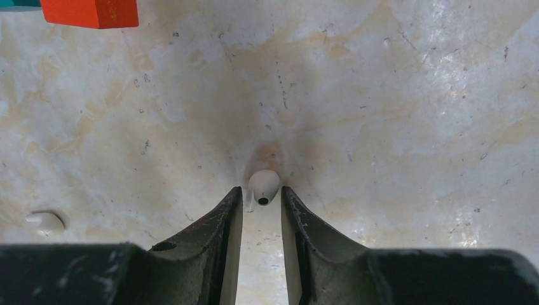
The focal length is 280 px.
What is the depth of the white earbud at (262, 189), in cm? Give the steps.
Physical size ≈ 1.9 cm
Edges: (260, 204), (266, 169)
Size in pixels = √((266 − 260)² + (204 − 169)²) = 36 px
Distance = focal length × physical size / size in pixels = 280 × 1.9 / 36 = 14.8 cm
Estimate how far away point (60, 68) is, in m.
0.148
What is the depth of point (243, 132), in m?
0.141
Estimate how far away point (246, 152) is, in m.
0.146
